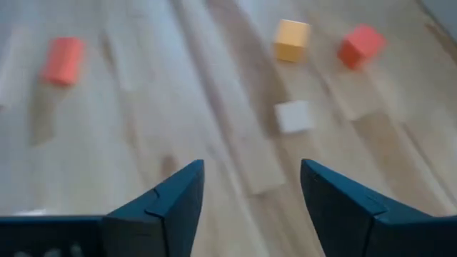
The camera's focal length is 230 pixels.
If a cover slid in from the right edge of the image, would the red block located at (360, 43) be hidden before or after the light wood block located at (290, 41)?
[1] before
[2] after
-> 1
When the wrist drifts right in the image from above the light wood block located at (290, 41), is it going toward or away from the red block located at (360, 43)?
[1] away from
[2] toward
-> 2
